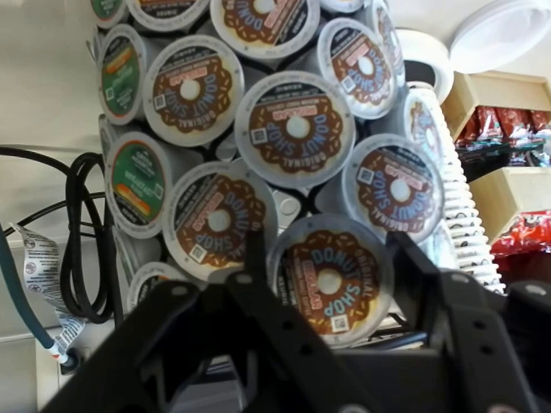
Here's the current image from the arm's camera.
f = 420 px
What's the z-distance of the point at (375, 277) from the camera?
15.7 cm or so.
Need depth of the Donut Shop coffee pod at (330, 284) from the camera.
That's 15.6 cm.
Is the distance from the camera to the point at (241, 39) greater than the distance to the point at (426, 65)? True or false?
False.
